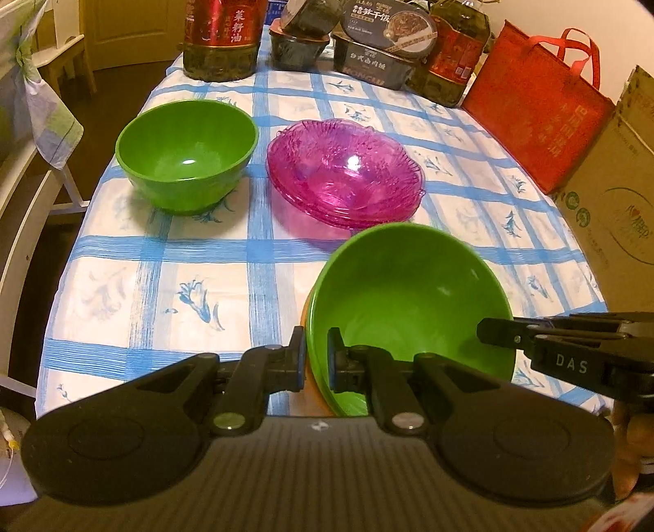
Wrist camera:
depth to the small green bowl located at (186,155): 0.322 m
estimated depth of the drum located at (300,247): no drum in this image
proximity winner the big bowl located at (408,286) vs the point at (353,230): the big bowl located at (408,286)
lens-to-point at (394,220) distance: 0.304 m
